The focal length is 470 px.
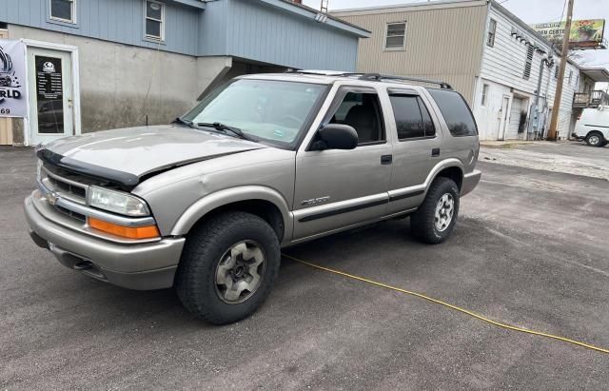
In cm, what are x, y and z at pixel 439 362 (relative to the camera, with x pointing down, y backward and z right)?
(108, -303, 87)

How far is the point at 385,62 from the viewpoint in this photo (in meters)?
23.0

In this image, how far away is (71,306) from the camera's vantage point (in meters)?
3.44

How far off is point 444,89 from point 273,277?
138 inches

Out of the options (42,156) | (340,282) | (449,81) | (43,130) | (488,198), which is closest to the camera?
(42,156)

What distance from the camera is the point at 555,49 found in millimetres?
30891

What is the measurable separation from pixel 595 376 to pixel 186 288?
8.80 feet

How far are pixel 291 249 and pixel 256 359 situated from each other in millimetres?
2181

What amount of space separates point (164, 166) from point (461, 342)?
7.71ft

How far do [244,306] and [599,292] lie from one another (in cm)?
339

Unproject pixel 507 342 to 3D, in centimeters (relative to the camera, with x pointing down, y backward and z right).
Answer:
(105, -335, 145)

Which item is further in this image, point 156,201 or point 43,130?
point 43,130

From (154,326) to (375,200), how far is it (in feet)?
7.43

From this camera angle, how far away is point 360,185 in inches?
167

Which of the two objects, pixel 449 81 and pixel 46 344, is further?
pixel 449 81

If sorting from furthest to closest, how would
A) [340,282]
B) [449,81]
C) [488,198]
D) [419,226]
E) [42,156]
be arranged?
1. [449,81]
2. [488,198]
3. [419,226]
4. [340,282]
5. [42,156]

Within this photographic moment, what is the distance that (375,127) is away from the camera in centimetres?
451

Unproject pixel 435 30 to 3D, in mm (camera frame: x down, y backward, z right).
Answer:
(-7464, -21281, 5932)

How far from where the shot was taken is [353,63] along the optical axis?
62.3 feet

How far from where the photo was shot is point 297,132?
12.3ft

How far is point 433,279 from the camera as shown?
445 centimetres

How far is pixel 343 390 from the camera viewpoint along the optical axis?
2.68 metres

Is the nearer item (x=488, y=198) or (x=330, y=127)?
(x=330, y=127)
